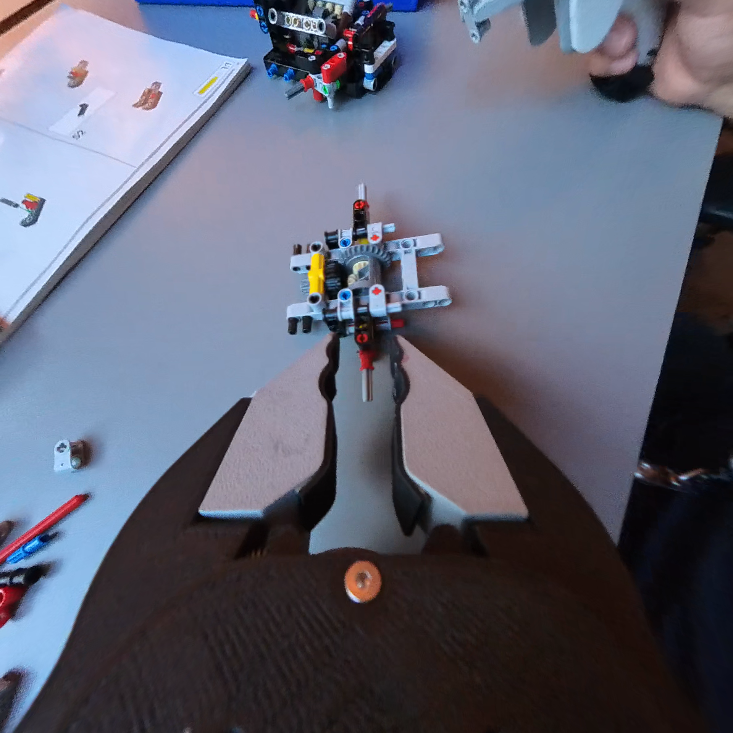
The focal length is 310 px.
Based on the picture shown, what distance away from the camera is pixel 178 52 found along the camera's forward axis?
25.7 cm

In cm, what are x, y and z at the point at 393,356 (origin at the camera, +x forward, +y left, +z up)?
(12.4, -1.1, 0.4)

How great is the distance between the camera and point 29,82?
24.7 centimetres

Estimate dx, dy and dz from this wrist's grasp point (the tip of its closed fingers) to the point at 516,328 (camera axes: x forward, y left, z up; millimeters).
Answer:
(21, -84, 7)

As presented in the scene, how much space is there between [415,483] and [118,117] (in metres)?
0.333

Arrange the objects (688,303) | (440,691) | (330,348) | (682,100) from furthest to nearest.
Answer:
(688,303), (682,100), (330,348), (440,691)

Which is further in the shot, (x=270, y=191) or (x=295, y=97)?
(x=295, y=97)

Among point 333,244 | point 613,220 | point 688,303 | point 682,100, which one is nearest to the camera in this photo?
point 333,244

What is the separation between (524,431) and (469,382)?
0.036 metres

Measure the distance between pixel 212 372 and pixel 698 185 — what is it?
32.8 cm

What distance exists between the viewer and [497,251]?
0.190 metres

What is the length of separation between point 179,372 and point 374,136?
0.695 ft

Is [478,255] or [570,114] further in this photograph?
[570,114]

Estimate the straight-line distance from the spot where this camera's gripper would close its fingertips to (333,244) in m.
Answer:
0.059

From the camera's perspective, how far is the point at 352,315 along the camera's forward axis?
5.92 inches

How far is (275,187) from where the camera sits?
21.1cm

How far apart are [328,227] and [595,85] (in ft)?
0.759

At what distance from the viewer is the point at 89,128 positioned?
0.746ft

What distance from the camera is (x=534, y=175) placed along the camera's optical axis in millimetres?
209

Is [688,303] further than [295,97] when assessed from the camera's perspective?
Yes

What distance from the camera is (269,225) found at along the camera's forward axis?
0.658 ft

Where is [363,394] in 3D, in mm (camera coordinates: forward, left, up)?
(151, 2, -14)

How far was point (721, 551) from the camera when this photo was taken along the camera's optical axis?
5.80 inches

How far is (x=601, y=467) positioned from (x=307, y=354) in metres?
0.149

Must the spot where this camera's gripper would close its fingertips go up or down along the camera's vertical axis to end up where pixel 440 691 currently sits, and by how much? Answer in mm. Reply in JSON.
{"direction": "down", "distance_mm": 57}

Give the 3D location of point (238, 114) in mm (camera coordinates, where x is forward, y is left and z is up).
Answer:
(236, 99, 194)

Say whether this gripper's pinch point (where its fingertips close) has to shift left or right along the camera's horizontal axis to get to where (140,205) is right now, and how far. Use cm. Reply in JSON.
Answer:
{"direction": "left", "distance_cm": 15.3}
